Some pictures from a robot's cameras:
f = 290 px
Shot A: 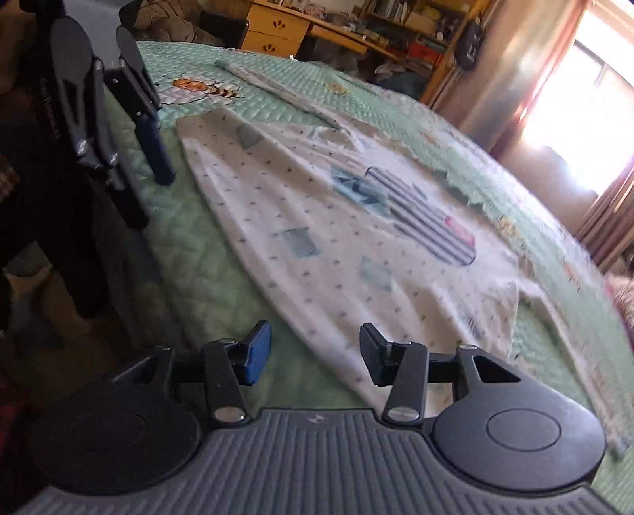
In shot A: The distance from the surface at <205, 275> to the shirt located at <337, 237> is 110 millimeters.
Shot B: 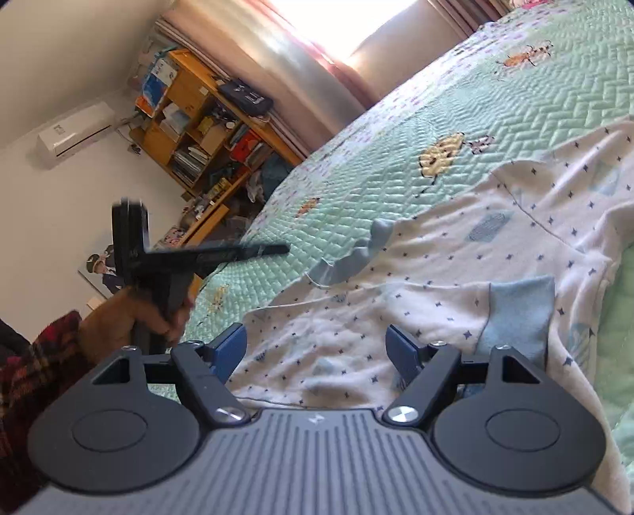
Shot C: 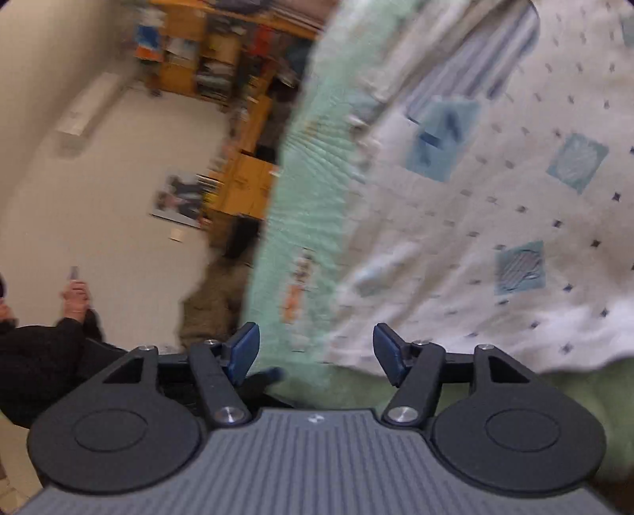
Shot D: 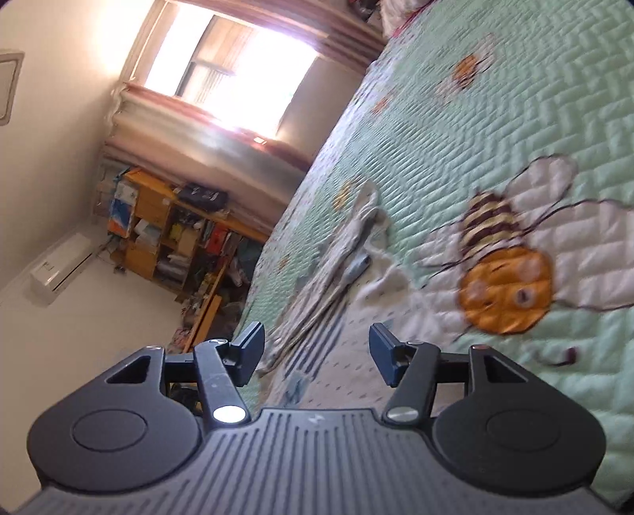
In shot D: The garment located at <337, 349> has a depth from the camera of 308 millimeters.
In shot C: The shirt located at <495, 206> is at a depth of 123 millimeters.
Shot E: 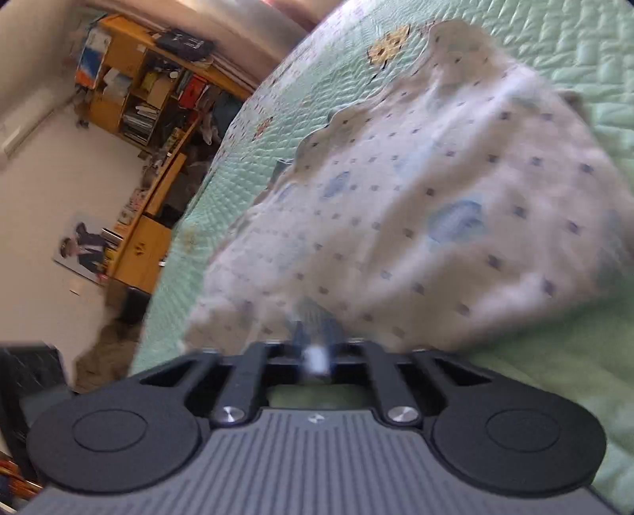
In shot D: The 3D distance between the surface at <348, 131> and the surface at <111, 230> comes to 2503 millimeters.
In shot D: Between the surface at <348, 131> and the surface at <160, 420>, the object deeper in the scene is the surface at <348, 131>.
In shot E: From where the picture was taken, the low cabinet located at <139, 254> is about 1394 millimeters away.
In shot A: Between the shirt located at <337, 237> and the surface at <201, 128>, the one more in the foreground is the shirt located at <337, 237>.
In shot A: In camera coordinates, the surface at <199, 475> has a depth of 37 millimeters.
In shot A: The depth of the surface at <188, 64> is 456 millimeters.
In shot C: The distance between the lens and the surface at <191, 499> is 32 millimeters.
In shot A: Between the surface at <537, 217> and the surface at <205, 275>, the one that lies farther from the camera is the surface at <537, 217>.
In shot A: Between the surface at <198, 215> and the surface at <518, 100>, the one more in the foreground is the surface at <198, 215>.
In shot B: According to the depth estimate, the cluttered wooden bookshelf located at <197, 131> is 2201 millimeters from the camera.
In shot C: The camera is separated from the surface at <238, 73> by 2015 millimeters.
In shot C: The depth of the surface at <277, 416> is 56 millimeters.
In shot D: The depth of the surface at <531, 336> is 119 millimeters.
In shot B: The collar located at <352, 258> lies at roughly 284 millimeters from the camera.
